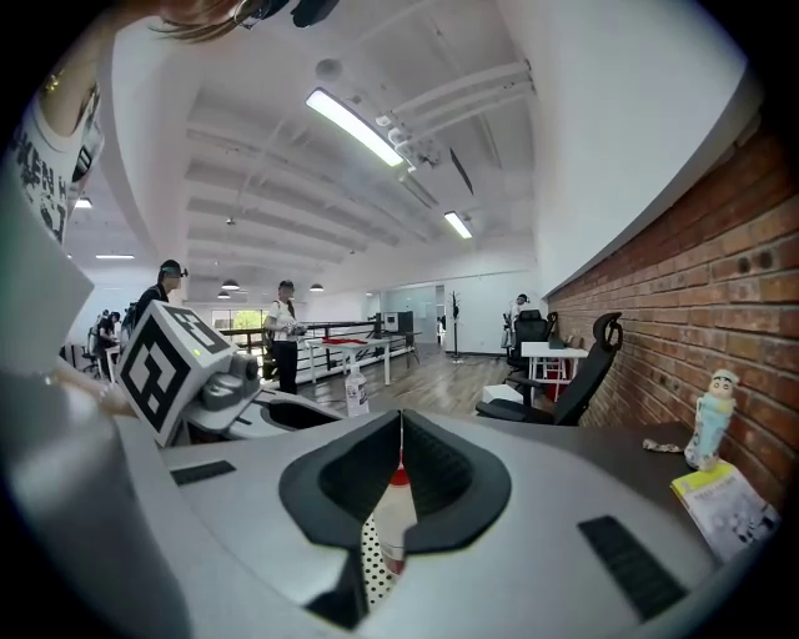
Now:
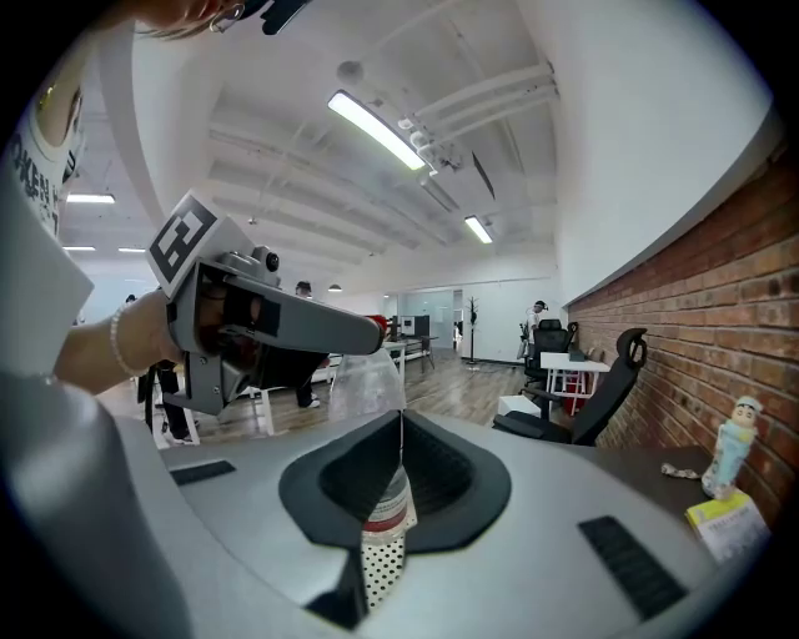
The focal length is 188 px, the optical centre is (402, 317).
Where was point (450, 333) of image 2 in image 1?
[433, 328]
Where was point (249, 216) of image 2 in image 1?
[227, 217]
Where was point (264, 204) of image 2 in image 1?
[242, 203]
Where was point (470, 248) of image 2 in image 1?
[450, 244]
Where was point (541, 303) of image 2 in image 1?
[523, 296]
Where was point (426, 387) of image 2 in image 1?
[412, 382]
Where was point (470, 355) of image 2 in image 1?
[453, 348]
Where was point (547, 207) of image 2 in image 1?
[525, 202]
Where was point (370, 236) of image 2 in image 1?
[350, 234]
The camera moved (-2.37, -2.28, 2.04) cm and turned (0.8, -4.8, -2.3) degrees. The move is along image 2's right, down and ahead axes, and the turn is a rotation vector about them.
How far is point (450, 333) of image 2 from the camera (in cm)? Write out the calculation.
In image 1: (433, 328)
Lens distortion: small
Without the rotation = (433, 328) rotated by (-0.8, 4.8, 2.3) degrees = (449, 332)
Disparity in x = 449 − 450 = -1 px, too small to triangulate
Estimated depth ≈ 546.5 cm
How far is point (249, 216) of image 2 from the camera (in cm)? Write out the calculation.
In image 1: (227, 217)
Lens distortion: too large to triangulate
Estimated depth ≈ 345.4 cm
